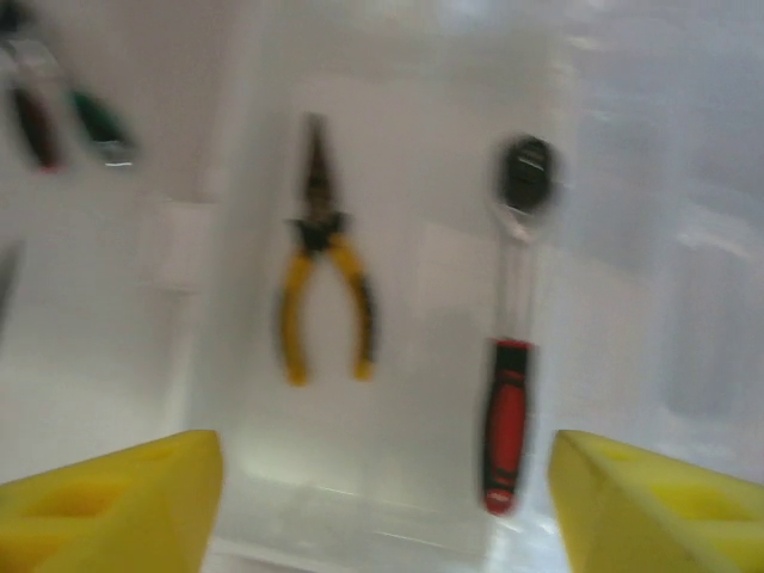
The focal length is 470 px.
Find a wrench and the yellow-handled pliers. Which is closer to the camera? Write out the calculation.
Wrench: at (507, 406), depth ≈ 17.8 cm
Yellow-handled pliers: at (319, 232), depth ≈ 27.5 cm
Depths: 17.8 < 27.5
Answer: wrench
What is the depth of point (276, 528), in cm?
27.1
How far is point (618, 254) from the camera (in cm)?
26.2
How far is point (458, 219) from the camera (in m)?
0.274
